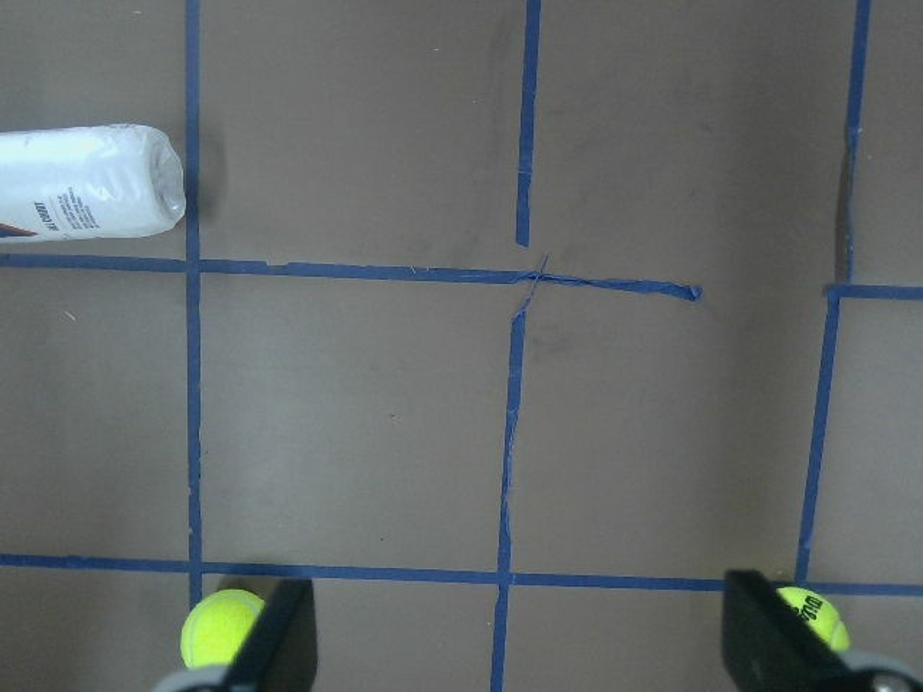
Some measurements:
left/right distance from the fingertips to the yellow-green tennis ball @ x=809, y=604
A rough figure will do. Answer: right 24 cm
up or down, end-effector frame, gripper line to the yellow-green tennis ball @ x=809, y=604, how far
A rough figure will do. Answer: down 17 cm
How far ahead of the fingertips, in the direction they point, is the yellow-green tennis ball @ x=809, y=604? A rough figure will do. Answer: 33 cm
